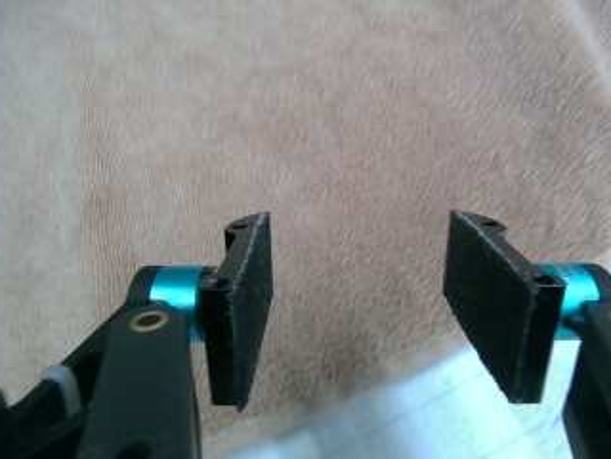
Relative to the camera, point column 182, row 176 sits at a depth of 7 inches.
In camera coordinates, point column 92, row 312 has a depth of 6 inches.
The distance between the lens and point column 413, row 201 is 6 inches.
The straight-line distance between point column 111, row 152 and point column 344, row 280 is 5 inches.
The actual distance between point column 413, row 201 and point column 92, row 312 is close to 5 inches.
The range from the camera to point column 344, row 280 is 6 inches.
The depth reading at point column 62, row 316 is 6 inches.
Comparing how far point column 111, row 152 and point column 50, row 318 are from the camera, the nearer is point column 50, row 318.
